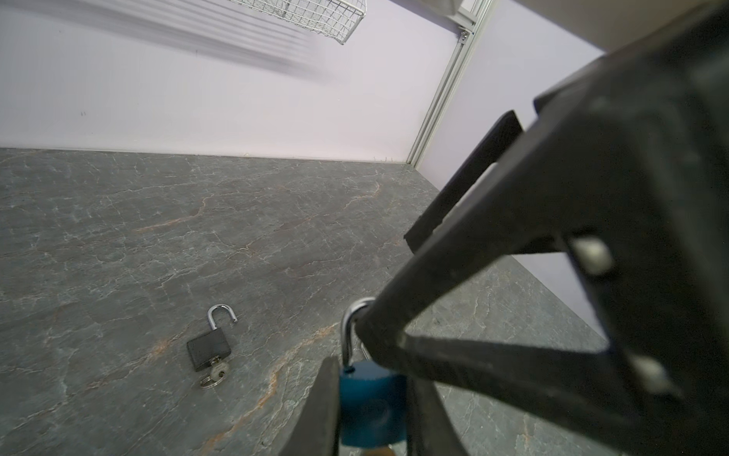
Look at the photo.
the table at 152,236 depth: 34.6 cm
distance the black lock at 209,348 to the table at 152,236: 18.1 cm
the point at 379,38 range from camera: 60.6 cm
the black lock at 209,348/the blue lock at 371,407 closer to camera: the blue lock
the point at 432,96 compared to the point at 391,256, nearer: the point at 391,256
the point at 489,307 depth: 46.9 cm
depth at the point at 183,200: 41.1 cm
viewer distance to the point at 209,258: 35.0 cm
